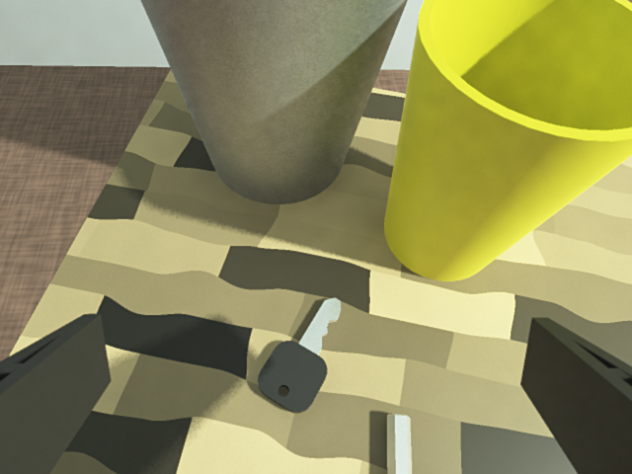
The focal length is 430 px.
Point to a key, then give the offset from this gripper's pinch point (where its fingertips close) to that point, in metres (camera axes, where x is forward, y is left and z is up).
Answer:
[299, 363], offset (0.057, 0.006, -0.020)

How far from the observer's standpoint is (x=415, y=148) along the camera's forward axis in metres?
0.128

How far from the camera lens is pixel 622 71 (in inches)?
4.92

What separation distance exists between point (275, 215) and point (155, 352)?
7.4 centimetres

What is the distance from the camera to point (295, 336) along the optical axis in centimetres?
16.4

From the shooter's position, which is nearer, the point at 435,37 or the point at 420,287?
the point at 435,37

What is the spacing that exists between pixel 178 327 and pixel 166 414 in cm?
3.1

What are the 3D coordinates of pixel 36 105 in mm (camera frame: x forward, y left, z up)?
(215, 141, 66)

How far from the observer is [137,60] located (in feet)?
2.057

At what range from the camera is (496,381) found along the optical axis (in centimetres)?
16.0

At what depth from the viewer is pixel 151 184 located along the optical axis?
195 mm

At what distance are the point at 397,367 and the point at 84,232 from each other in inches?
5.48

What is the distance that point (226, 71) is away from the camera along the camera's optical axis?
0.401ft

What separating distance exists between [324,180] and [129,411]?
0.116 meters

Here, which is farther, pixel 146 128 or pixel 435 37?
pixel 146 128

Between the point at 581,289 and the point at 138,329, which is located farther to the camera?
the point at 581,289

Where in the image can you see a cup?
[492, 151]

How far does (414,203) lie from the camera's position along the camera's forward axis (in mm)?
145

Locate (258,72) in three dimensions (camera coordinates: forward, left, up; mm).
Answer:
(120, 16, 46)
